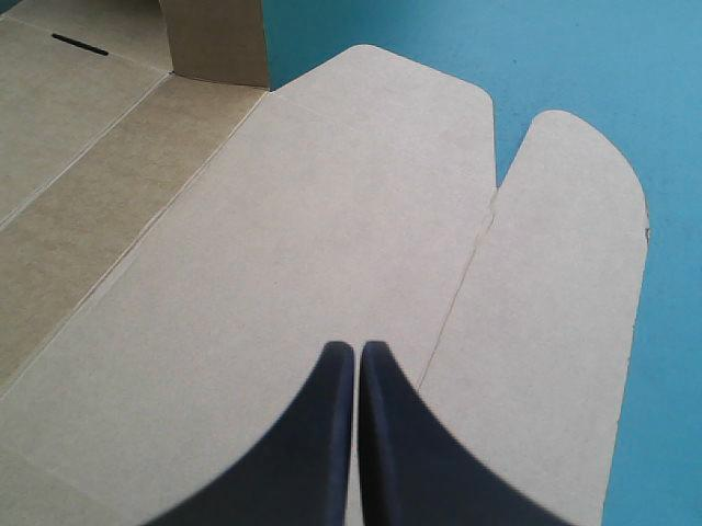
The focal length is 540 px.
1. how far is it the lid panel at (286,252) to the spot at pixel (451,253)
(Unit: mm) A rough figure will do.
104
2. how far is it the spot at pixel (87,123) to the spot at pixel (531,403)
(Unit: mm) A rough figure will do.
352
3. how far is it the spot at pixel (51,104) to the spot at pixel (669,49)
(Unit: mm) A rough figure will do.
513
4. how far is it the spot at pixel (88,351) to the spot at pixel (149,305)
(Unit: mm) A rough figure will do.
39
